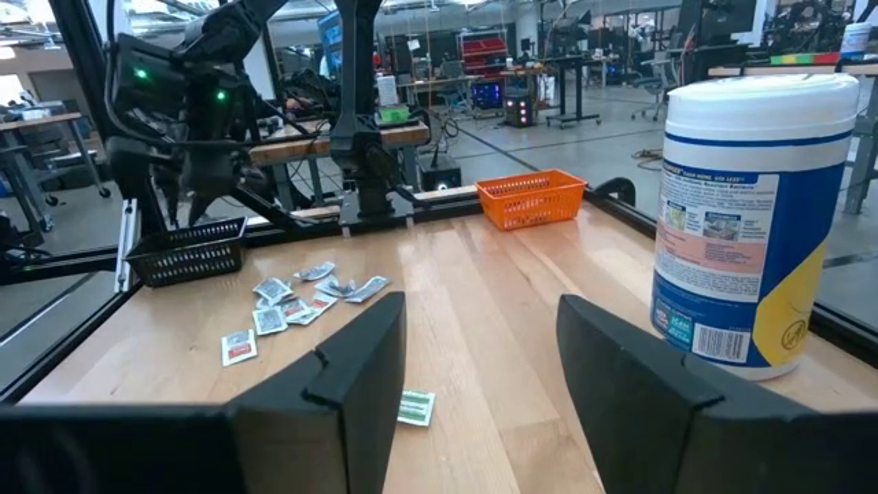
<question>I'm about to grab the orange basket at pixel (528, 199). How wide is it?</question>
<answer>15.7 cm</answer>
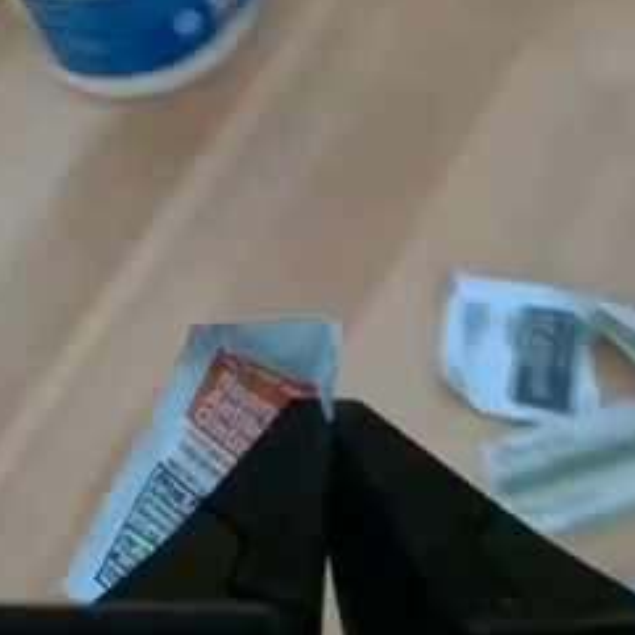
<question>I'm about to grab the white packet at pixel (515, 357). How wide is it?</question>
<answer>5.0 cm</answer>
